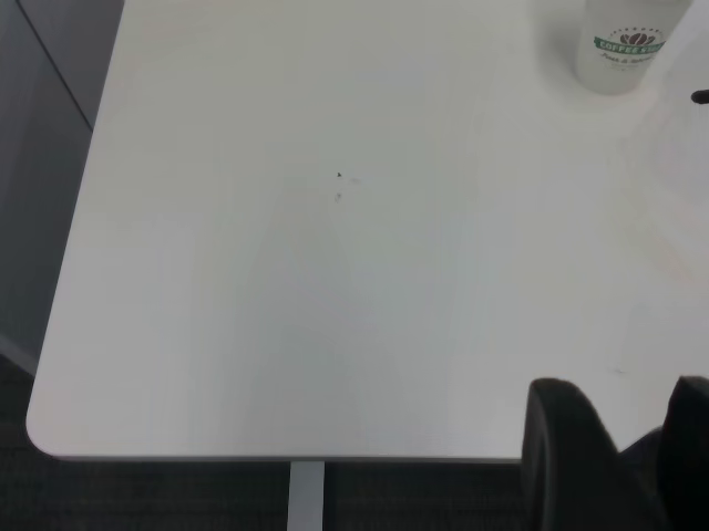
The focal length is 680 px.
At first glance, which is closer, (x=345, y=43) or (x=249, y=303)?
(x=249, y=303)

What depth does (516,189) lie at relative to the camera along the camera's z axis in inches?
22.53

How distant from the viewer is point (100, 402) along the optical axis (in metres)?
0.499

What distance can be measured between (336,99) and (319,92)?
0.018 m

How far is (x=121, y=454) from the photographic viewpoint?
48.2 centimetres

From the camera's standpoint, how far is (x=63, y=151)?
1050 mm

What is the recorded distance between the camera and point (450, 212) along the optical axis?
1.850ft

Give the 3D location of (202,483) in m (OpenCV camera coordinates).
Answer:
(-0.308, 0.408, 1.319)

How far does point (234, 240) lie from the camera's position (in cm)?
55.7

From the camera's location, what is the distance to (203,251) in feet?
1.814

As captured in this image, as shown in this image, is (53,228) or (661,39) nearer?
(661,39)

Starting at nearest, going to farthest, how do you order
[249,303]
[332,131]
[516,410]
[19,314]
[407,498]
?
[516,410]
[249,303]
[332,131]
[19,314]
[407,498]

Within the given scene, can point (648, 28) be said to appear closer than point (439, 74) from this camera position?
Yes

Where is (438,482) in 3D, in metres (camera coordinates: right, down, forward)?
(0.145, 0.400, 1.300)

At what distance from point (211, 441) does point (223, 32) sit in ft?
1.300

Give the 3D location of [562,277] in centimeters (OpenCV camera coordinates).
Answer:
(15.7, 0.3, 53.5)

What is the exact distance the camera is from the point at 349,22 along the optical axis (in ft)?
2.173

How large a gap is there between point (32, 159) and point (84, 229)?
466 millimetres

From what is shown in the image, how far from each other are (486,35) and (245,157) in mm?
260

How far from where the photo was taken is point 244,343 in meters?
0.516

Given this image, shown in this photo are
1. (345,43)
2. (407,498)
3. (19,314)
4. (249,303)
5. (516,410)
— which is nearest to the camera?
(516,410)

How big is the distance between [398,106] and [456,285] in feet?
0.609

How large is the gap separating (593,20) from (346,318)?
1.033ft
